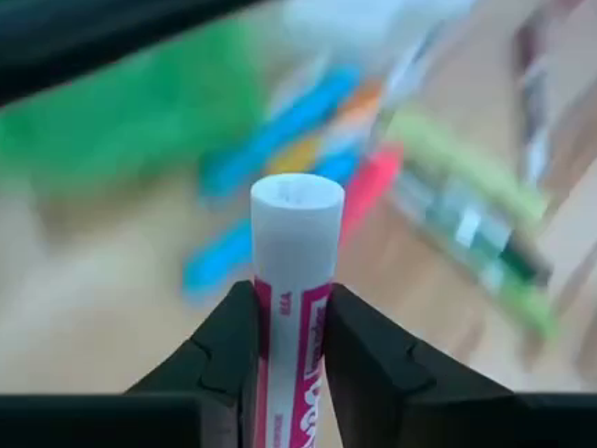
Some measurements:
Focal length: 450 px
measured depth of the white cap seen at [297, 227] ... 0.084m
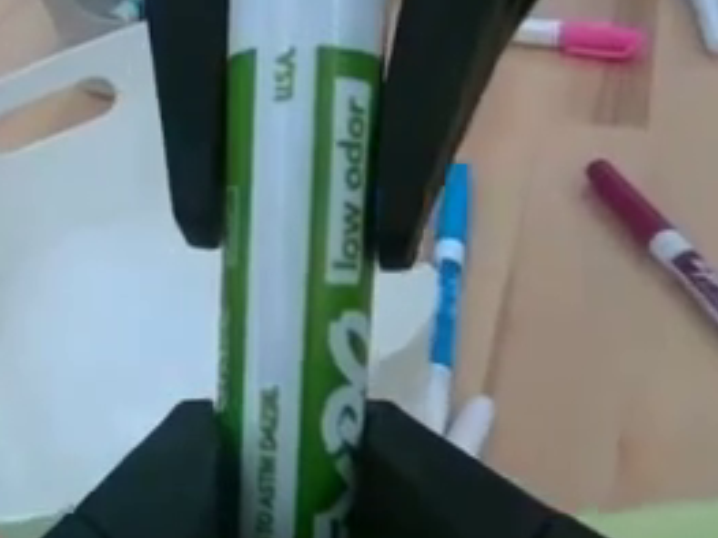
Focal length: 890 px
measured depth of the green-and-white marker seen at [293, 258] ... 0.092m
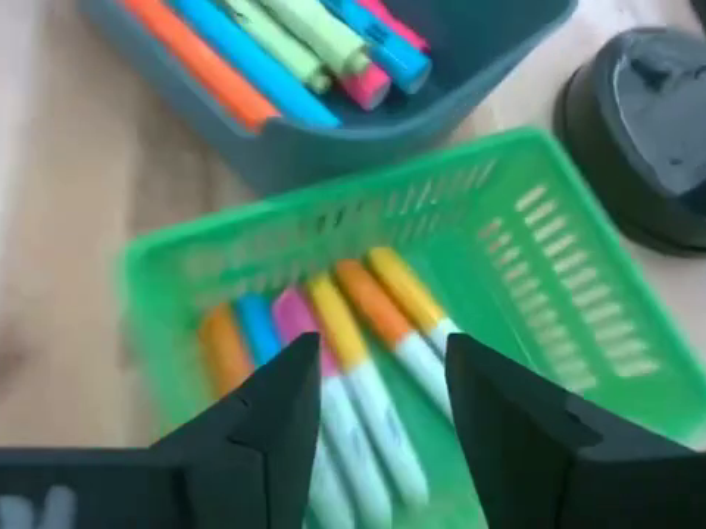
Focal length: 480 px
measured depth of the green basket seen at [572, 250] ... 0.179m
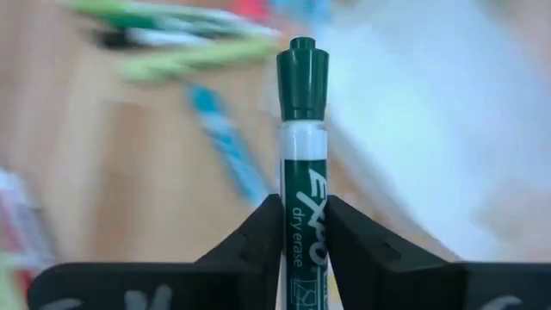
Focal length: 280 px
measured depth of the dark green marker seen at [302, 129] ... 0.090m
